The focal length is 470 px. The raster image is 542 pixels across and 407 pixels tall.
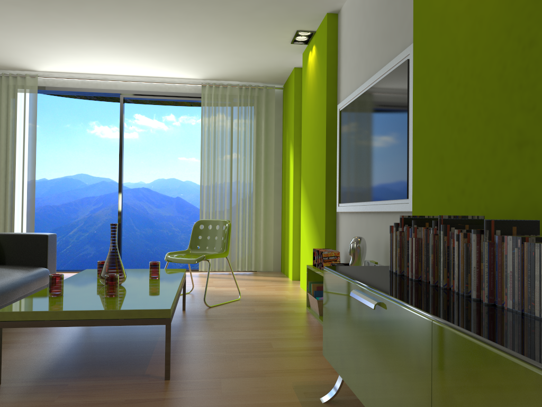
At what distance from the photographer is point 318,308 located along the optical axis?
145 inches

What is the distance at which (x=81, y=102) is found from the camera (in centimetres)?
1199

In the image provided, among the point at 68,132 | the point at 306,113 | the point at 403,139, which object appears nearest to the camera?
the point at 403,139

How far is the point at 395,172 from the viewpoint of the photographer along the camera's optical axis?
2815 millimetres

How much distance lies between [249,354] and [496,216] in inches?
63.7

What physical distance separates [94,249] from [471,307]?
1198cm

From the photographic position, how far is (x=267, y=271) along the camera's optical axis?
663 centimetres

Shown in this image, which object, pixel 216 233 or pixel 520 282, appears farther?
pixel 216 233

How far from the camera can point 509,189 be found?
1638mm

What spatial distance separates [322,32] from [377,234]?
221 centimetres

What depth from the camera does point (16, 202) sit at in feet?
19.9

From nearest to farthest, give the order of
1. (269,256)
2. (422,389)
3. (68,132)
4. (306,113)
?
(422,389) → (306,113) → (269,256) → (68,132)

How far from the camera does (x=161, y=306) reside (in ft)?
7.75

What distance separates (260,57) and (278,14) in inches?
47.7

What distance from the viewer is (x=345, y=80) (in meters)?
3.99

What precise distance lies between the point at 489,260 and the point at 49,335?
2849 millimetres

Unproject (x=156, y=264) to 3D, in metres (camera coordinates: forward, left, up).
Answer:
(3.33, 0.81, -0.43)

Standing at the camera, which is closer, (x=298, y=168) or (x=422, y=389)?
(x=422, y=389)

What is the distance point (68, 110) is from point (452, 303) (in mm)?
12233

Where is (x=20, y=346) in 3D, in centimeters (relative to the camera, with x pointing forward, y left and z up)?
(283, 151, -86)

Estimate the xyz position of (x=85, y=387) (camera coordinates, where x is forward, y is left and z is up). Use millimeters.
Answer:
(2188, 865, -857)

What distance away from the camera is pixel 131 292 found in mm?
2758

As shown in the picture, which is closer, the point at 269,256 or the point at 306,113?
the point at 306,113
